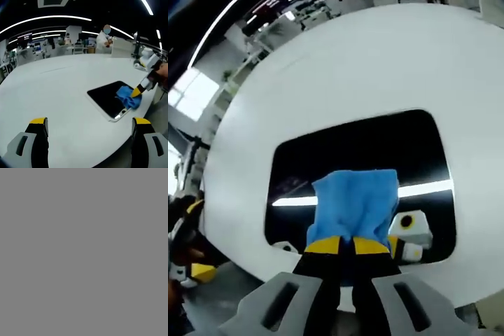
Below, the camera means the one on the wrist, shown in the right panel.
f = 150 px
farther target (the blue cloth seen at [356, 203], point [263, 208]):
point [263, 208]
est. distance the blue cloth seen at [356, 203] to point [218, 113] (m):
4.956
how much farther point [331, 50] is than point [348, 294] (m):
0.198
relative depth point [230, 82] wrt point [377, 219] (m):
2.345
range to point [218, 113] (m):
3.142
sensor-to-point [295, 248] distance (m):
0.153
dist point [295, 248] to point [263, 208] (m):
0.091
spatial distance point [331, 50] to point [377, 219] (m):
0.415
